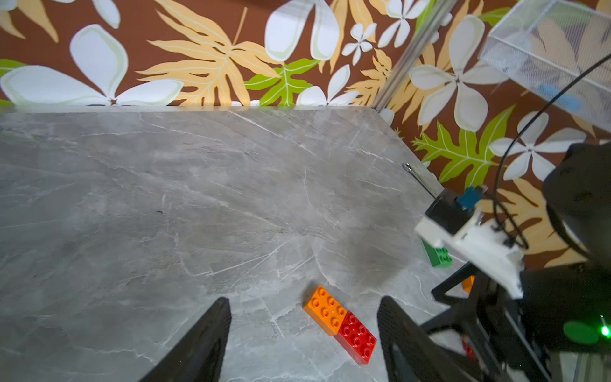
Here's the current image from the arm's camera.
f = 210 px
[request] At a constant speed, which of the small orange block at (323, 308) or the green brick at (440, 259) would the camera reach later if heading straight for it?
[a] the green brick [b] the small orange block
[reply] [a]
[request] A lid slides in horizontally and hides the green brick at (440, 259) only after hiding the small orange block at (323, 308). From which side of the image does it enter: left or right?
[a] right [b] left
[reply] [b]
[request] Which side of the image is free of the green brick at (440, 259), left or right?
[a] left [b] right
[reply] [a]
